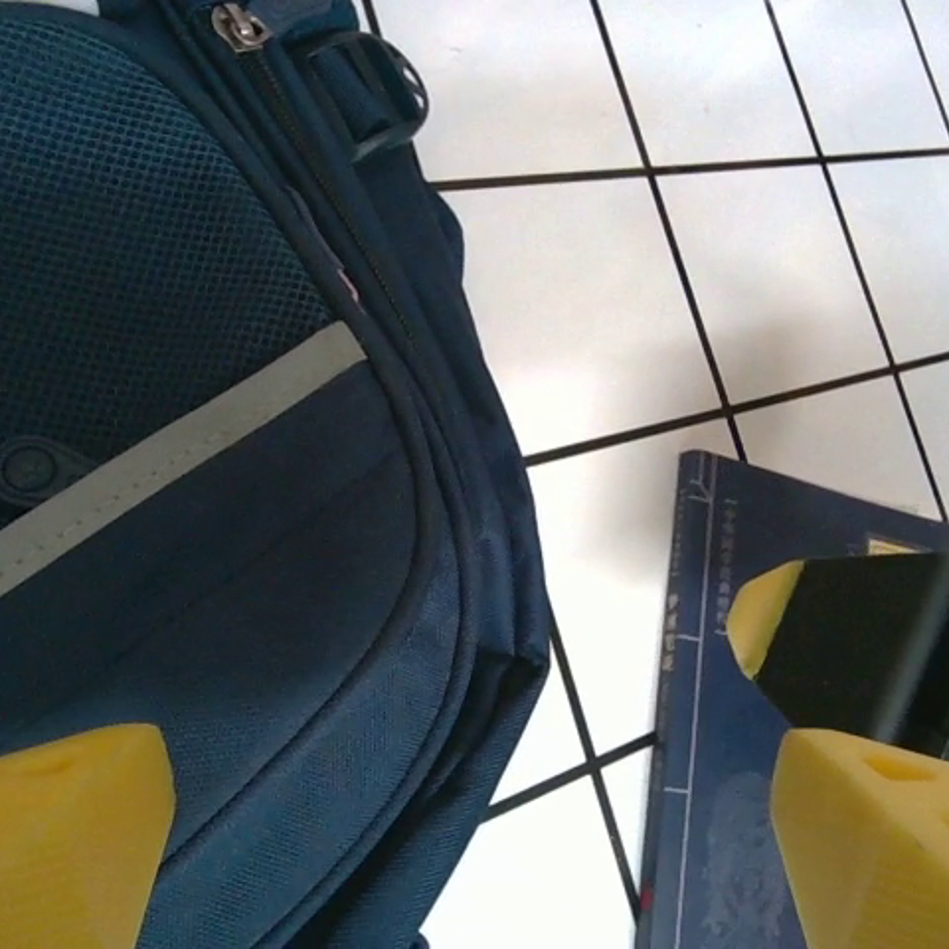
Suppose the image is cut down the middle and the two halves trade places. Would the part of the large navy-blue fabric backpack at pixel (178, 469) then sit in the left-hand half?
no

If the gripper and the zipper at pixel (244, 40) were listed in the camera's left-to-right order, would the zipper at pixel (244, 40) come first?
yes

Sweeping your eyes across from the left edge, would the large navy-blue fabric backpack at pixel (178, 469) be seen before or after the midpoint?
before

